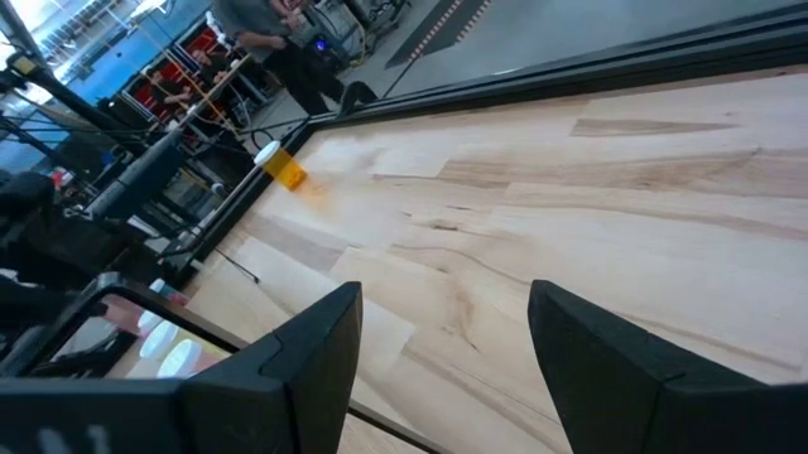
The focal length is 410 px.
| forward reach from the jaw tips to the white cap near (178, 365) | 4.5 inches |
| the white cap near (178, 365) left or right of hand | left |
